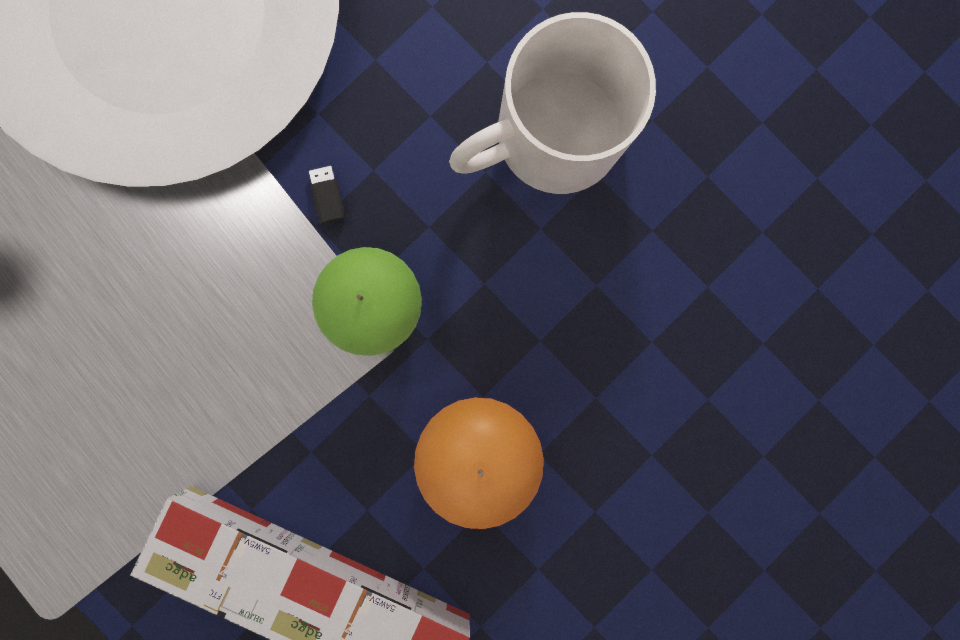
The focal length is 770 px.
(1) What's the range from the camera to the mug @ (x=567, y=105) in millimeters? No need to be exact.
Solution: 485 millimeters
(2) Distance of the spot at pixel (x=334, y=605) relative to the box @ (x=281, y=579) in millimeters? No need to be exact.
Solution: 33 millimeters
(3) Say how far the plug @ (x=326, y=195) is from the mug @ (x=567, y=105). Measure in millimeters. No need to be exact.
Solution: 161 millimeters
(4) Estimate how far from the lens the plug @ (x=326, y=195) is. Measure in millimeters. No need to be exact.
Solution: 473 millimeters
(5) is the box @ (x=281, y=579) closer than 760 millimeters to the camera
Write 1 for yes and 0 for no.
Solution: 1
